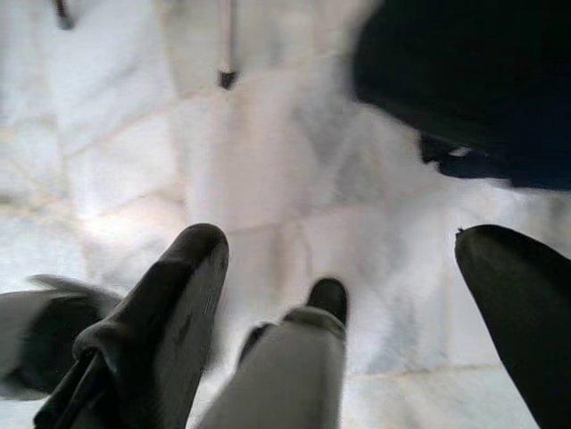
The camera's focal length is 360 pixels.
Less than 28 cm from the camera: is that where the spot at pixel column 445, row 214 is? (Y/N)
N.
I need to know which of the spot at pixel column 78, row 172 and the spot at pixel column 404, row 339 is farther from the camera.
The spot at pixel column 78, row 172.
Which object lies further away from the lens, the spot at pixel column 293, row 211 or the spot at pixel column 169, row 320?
The spot at pixel column 293, row 211.
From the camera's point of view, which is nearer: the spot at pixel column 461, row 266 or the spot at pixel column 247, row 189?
The spot at pixel column 461, row 266.
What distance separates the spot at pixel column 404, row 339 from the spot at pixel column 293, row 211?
27.8 cm.
